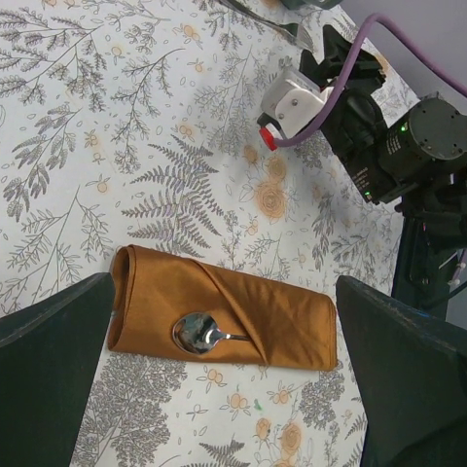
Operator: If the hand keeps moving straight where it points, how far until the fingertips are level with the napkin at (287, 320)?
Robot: 103 mm
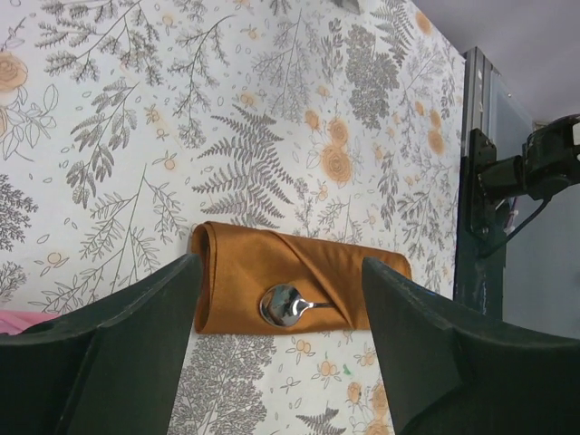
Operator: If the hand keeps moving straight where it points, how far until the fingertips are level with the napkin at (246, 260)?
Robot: 73 mm
